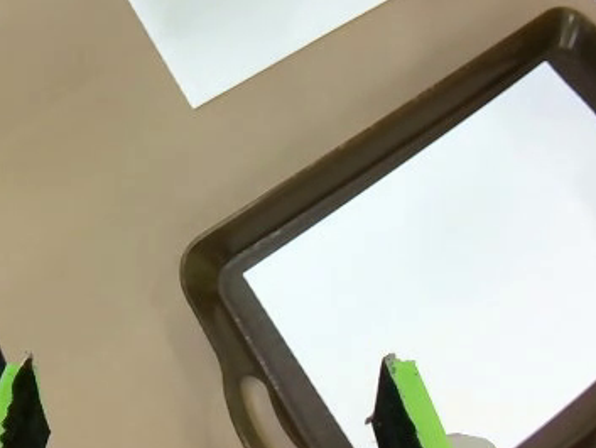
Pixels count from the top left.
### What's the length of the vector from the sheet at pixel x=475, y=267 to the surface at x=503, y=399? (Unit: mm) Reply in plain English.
About 96 millimeters.

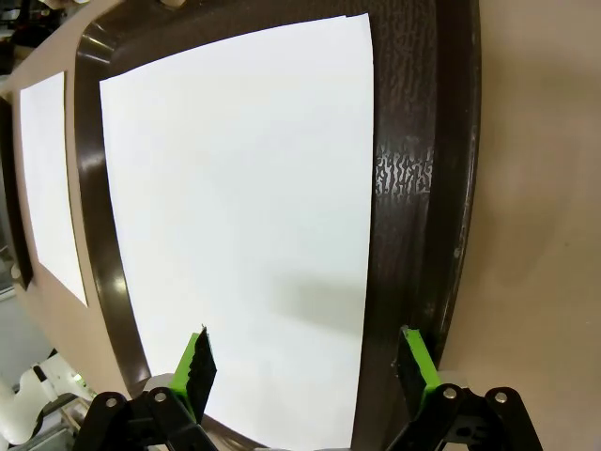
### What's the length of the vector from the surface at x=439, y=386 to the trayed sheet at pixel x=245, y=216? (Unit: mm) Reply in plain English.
About 141 millimeters.

